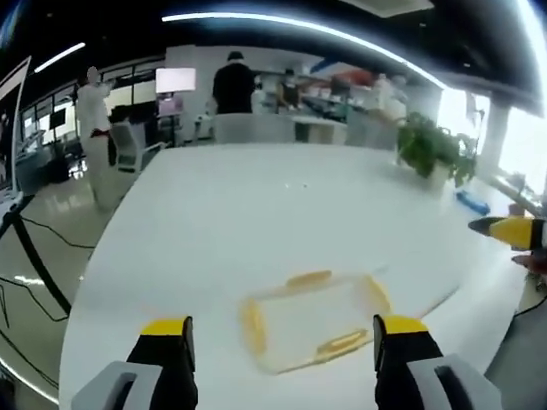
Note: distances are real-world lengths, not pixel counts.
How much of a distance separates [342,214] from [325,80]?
4880 millimetres

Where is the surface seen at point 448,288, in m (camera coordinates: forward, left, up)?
(0.250, -0.300, -0.138)

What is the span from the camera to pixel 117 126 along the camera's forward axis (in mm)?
1377

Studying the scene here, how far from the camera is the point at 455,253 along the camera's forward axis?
33.4 cm

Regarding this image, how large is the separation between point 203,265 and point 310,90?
489.7cm

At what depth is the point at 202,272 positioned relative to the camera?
0.950ft

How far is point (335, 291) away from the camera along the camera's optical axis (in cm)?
26.6

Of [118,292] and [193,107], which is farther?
[193,107]

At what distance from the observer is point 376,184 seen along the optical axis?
666mm

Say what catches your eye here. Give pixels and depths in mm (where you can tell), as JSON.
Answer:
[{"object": "white table", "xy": [258, 208], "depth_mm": 466}, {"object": "clear plastic food container", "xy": [313, 320]}, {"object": "potted plant", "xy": [433, 150], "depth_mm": 604}]

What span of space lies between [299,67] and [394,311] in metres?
4.921

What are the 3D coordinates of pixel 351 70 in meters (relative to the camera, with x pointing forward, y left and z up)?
(4.141, -1.819, 3.299)

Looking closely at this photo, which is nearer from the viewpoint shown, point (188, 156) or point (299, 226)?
point (299, 226)

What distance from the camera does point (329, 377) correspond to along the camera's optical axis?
0.158 meters

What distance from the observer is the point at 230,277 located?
0.285 meters

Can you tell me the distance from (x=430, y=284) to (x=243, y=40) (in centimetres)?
468.6

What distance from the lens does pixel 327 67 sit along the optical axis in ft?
13.404
